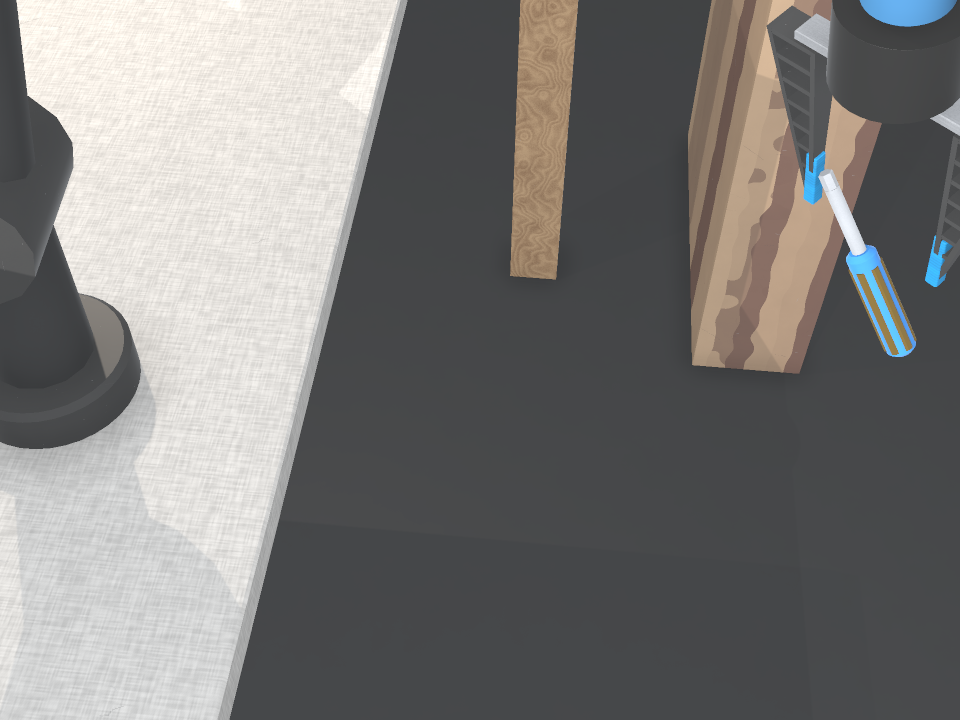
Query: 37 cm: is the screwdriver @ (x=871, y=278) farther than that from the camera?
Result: yes
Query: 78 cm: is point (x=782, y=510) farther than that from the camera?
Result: yes
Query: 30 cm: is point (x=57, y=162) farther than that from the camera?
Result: yes
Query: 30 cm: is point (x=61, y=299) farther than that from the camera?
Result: yes
